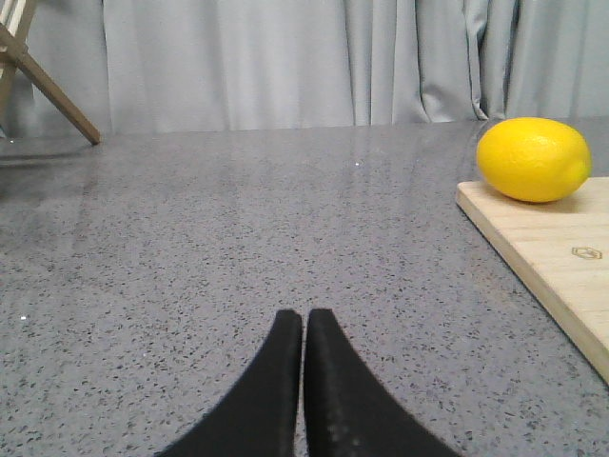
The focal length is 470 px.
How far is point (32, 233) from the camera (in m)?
0.399
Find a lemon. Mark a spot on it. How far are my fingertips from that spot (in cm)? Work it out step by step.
Where the fingertips would meet: at (303, 343), depth ~ 11.6 cm
Lemon: at (536, 159), depth ~ 33.9 cm
Forward = object depth - fingertip depth = 33.9 - 11.6 = 22.3 cm
Right of the fingertips ~ 16.6 cm
Down from the fingertips ~ -6.9 cm
Distance = sqrt(forward**2 + right**2 + down**2) = sqrt(22.3**2 + 16.6**2 + (-6.9)**2) = 28.6 cm
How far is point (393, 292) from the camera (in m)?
0.295
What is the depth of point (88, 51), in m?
0.681
